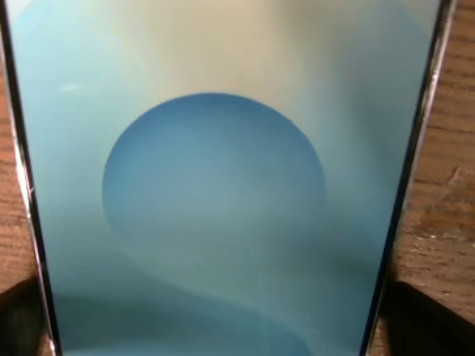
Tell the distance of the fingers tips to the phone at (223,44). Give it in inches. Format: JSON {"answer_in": 2.3}
